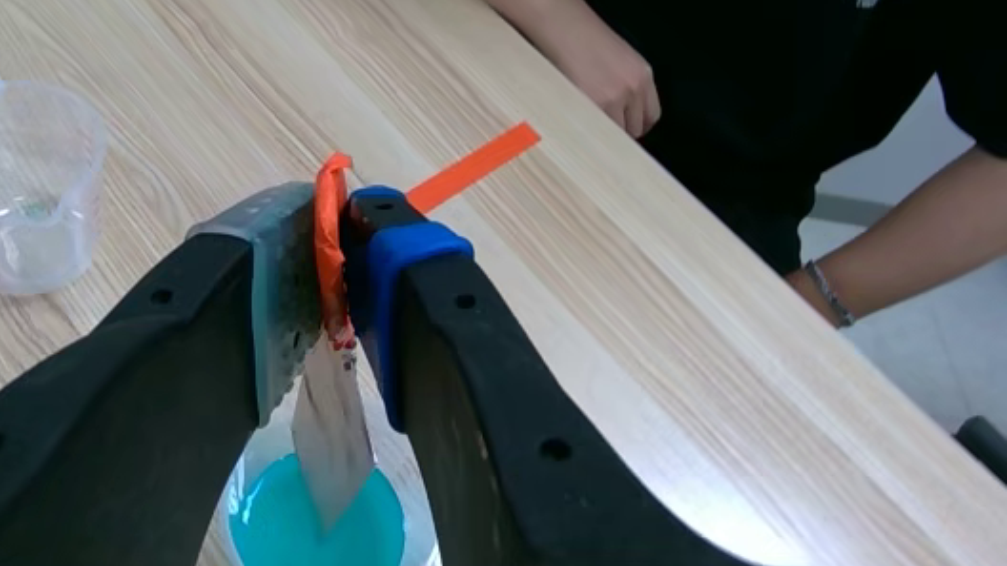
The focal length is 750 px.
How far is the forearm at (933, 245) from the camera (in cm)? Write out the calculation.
Physical span ≈ 6.8 cm
Edges: (903, 203), (955, 276)
Apparent span = √((955 − 903)² + (276 − 203)²) = 90 px
Distance = focal length × physical span / apparent span = 750 × 6.8 / 90 = 56.7 cm
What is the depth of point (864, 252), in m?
0.624
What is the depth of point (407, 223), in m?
0.108
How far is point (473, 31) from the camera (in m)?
0.601
